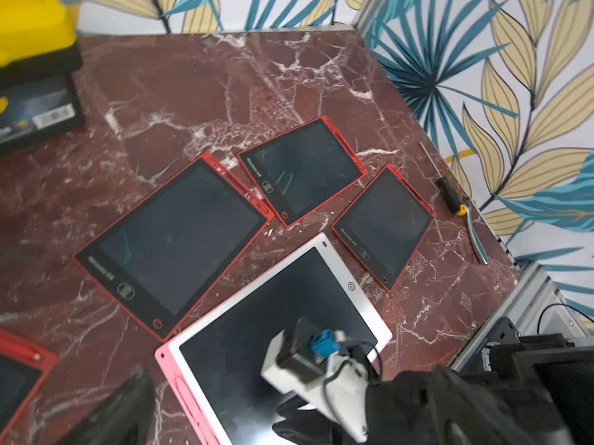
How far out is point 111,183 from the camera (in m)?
0.365

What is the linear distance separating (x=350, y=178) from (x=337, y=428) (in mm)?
391

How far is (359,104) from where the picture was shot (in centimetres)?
63.4

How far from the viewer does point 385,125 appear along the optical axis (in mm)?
641

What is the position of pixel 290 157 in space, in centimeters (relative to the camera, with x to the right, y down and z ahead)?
(-1.3, -10.9, 49.5)

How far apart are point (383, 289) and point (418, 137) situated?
38.9 cm

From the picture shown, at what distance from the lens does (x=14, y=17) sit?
23.2 cm

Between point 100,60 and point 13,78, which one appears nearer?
point 13,78

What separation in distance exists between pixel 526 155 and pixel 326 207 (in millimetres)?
473

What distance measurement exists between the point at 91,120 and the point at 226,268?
0.275 metres

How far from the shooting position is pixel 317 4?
66.4 centimetres

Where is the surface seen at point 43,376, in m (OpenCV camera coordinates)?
(-0.252, 0.143, 0.269)

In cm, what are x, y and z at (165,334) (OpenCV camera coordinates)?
(-15.5, 12.3, 32.3)

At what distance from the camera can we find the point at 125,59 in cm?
44.3

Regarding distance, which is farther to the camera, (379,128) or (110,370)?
(379,128)

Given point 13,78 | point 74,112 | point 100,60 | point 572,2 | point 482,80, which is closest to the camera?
point 13,78

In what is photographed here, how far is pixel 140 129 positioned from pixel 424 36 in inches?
26.86

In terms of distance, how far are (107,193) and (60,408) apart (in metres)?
0.227

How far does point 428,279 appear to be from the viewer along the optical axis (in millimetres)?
516

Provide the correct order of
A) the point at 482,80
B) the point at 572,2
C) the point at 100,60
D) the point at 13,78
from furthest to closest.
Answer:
the point at 482,80 → the point at 572,2 → the point at 100,60 → the point at 13,78

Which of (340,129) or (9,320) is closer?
(9,320)

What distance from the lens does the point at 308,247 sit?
0.442m

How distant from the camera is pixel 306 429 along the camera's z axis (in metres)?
0.244
